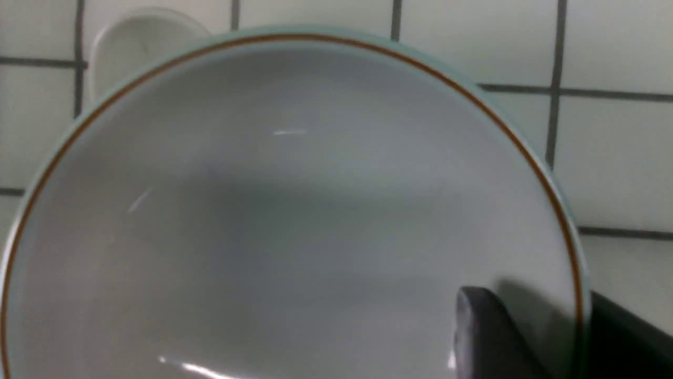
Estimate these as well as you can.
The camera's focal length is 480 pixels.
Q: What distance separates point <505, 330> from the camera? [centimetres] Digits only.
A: 9.0
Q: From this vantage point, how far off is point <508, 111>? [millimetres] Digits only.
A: 136
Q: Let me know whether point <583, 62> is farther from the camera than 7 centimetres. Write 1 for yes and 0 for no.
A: 1
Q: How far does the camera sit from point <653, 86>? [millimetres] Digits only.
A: 134
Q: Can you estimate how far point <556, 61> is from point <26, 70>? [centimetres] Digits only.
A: 15.6
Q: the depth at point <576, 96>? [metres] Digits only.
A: 0.135
